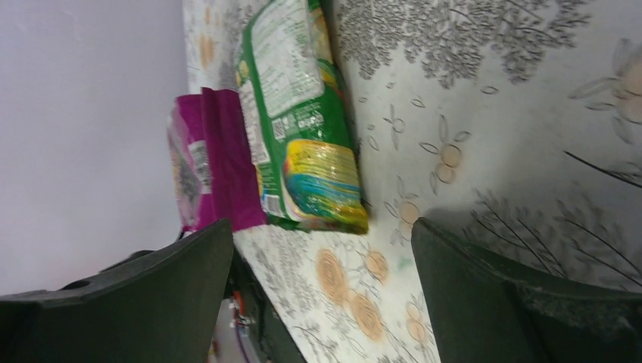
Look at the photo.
Q1. What's the range from the camera to the surface at (565, 173)?
1) 10 centimeters 2) 6 centimeters
A1. 1

Q2. I'd like the distance from the camera to the surface at (209, 180).
1) 16 centimeters 2) 50 centimeters 3) 28 centimeters
A2. 3

Q3. Estimate the camera's range to the surface at (398, 234).
1) 66 centimeters 2) 16 centimeters 3) 42 centimeters 4) 26 centimeters
A3. 2

Q4. The surface at (68, 192) — depth?
1) 40 centimeters 2) 57 centimeters
A4. 2

Q5. Tell me how far into the scene the surface at (235, 263) sits, measured from the camera.
1) 67 centimeters 2) 42 centimeters
A5. 2

Q6. Which one is closer to the lens, the surface at (70, 338) or the surface at (414, 114), in this image?
1) the surface at (414, 114) 2) the surface at (70, 338)
A6. 2

